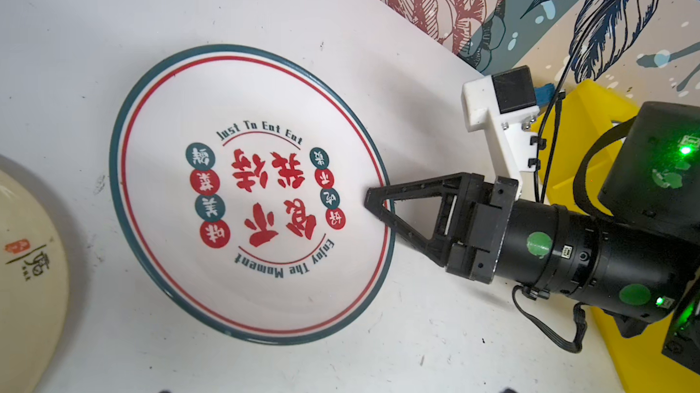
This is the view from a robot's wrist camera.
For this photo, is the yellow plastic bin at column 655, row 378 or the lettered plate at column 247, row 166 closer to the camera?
The lettered plate
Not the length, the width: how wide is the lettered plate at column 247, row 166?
About 20.2 cm
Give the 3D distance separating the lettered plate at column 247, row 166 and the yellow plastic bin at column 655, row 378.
About 45.3 cm
